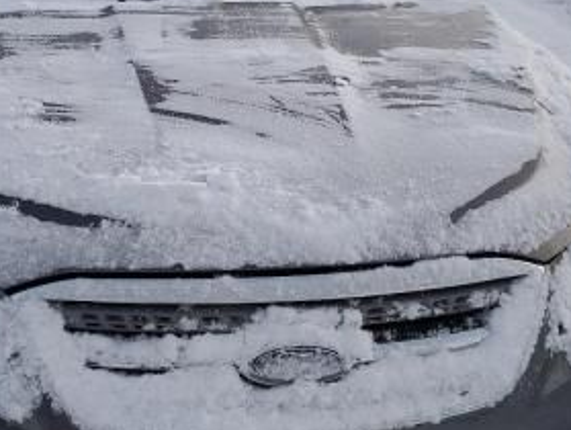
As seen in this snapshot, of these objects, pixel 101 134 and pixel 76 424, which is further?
pixel 101 134

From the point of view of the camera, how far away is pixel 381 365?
180 centimetres

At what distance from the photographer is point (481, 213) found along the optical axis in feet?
6.51

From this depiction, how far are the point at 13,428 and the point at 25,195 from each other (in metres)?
0.44

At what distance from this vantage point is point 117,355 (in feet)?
5.70

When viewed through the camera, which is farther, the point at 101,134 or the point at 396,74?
the point at 396,74

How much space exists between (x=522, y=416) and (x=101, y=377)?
2.47 ft

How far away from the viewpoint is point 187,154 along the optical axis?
2.07 m

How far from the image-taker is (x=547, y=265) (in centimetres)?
198

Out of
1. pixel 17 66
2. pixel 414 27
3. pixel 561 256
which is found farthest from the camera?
pixel 414 27

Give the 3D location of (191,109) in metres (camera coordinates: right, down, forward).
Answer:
(-0.21, -0.23, 2.28)

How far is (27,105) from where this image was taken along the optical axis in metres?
2.27

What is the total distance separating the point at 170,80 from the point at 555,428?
1.16 m

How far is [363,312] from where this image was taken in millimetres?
1823

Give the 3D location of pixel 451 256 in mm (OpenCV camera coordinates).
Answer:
(298, 76, 1895)

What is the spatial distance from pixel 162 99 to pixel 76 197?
0.51 m

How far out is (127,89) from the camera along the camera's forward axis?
7.80ft

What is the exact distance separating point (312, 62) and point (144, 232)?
941 millimetres

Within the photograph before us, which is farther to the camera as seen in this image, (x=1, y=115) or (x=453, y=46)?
(x=453, y=46)

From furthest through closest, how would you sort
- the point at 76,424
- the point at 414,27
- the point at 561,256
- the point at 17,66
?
the point at 414,27
the point at 17,66
the point at 561,256
the point at 76,424

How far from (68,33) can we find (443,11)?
1.14 metres

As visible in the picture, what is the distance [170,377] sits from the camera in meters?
1.73

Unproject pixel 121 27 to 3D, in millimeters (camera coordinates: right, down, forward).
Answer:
(-449, -514, 2800)
